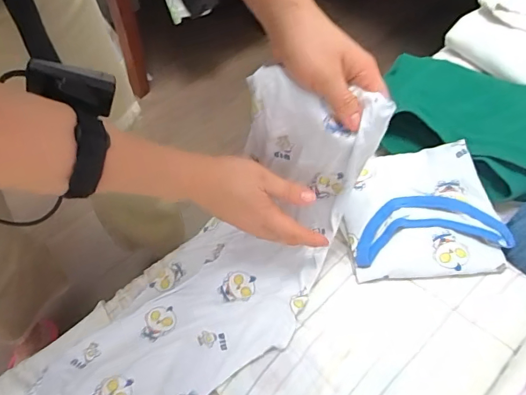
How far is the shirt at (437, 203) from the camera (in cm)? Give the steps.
Opposite edges: (341, 229), (508, 229)
True span ≈ 19.3 cm
Apparent span = 508 − 341 = 167 px
Focal length ≈ 420 px
Depth = focal length × true span ÷ apparent span = 420 × 19.3 ÷ 167 = 48.5 cm
